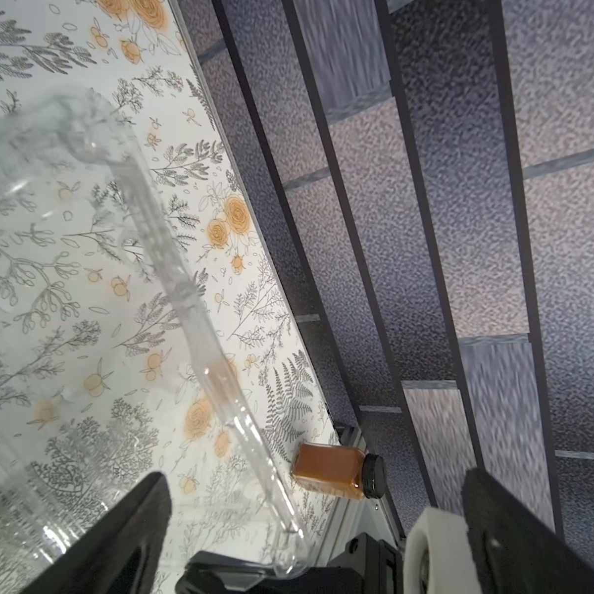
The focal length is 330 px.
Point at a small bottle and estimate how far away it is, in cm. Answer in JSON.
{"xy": [338, 471], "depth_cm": 38.3}
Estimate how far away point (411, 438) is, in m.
0.549
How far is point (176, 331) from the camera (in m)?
0.296
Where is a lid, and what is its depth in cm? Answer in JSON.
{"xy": [374, 469], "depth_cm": 36.9}
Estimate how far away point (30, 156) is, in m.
0.218
